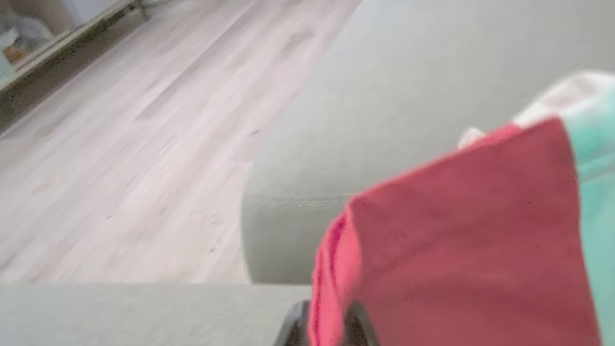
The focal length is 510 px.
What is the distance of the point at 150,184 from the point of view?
4.662 feet

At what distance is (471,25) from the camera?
2.110 feet

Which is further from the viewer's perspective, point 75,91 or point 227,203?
point 75,91

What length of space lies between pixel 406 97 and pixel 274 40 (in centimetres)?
158.3

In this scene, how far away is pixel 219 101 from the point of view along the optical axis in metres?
1.750

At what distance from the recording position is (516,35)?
23.02 inches

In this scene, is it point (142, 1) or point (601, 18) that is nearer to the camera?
point (601, 18)

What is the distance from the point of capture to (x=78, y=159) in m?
1.729

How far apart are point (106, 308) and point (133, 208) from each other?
3.232ft

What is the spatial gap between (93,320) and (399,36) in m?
0.503

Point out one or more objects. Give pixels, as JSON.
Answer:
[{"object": "red cloth", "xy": [484, 327]}]

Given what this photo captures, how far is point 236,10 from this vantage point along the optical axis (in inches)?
103.16

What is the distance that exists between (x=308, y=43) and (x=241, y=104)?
0.405m

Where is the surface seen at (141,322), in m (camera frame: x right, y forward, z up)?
(-0.125, 0.371, -0.112)

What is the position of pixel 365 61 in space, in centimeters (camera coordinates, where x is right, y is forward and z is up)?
(7.2, 67.1, 13.6)

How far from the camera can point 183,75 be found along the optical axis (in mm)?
2080

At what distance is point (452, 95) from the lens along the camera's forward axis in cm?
52.9

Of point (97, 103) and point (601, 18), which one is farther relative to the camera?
point (97, 103)
